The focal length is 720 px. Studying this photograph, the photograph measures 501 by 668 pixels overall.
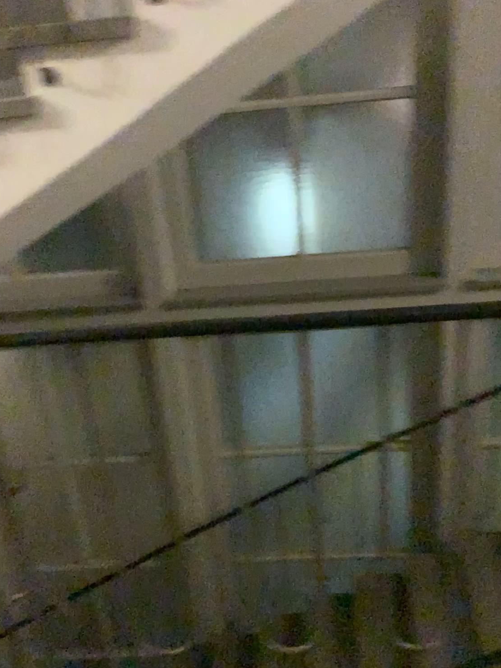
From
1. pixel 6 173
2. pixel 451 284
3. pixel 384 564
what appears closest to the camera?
pixel 6 173

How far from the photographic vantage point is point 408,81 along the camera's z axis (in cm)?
368

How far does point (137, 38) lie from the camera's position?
6.05 ft

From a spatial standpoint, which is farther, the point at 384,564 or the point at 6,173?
the point at 384,564

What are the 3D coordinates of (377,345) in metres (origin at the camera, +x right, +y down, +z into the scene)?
(0.77, 0.07, 4.36)

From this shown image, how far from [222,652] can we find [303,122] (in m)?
3.23

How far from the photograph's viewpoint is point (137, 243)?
4.02 meters

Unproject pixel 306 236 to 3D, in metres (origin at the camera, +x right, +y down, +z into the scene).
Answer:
(0.32, -0.54, 4.06)

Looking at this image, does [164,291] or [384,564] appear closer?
[164,291]

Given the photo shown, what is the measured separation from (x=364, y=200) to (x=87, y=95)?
2.29 metres

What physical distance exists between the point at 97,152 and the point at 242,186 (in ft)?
6.70

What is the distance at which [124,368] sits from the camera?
14.3ft

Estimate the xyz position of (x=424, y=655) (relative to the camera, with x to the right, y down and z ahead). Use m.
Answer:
(0.92, 1.70, 3.77)

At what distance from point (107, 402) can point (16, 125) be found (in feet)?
8.81

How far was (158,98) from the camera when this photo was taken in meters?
1.91

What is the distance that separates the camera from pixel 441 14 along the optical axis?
11.8ft

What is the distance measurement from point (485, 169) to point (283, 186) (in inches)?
42.0

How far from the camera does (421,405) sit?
14.4 ft

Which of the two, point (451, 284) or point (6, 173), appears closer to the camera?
point (6, 173)

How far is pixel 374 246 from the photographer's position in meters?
4.01

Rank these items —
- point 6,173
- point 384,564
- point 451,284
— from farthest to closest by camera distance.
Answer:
point 384,564 > point 451,284 > point 6,173

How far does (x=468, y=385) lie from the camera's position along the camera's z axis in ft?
14.4

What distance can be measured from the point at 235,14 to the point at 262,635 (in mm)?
3928
